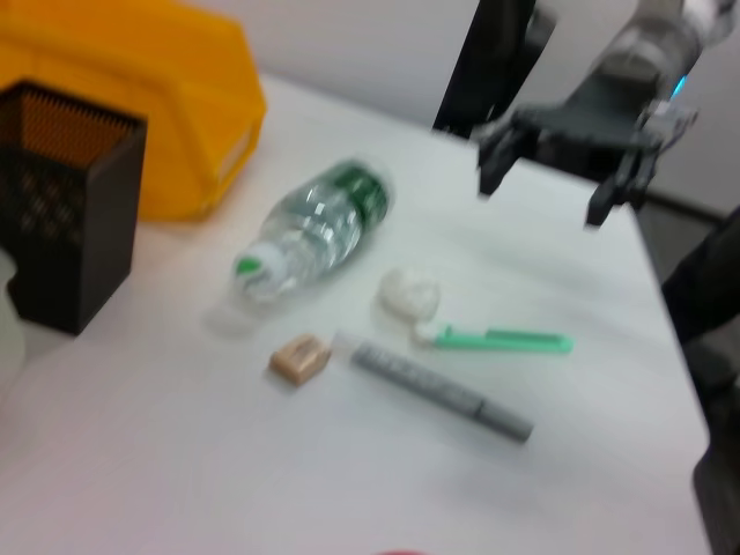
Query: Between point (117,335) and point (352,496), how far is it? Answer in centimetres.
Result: 15.9 cm
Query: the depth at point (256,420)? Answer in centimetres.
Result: 37.4 cm
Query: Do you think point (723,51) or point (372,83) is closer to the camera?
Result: Point (372,83)
